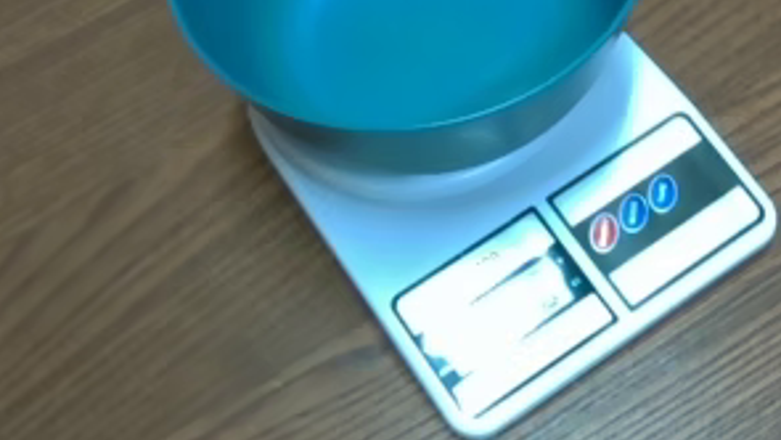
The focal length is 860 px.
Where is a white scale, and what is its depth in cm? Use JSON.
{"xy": [520, 258], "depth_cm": 33.0}
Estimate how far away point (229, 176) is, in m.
0.374
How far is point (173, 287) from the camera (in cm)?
35.7
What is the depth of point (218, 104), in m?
0.389
